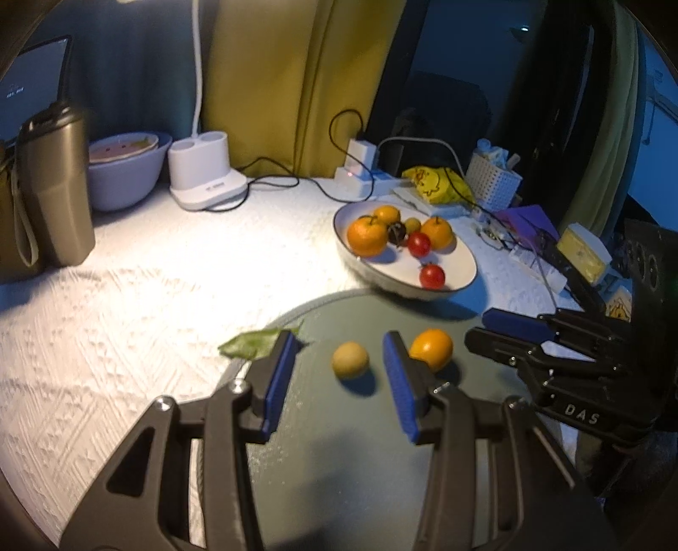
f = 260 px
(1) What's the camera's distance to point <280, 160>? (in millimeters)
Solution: 403mm.
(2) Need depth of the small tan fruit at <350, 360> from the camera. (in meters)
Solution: 0.164m.
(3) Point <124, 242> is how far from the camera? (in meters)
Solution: 0.215m.
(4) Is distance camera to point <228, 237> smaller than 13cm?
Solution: No.
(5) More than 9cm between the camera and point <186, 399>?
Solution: Yes.
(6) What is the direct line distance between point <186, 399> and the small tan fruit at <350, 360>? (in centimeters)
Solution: 11.3cm.
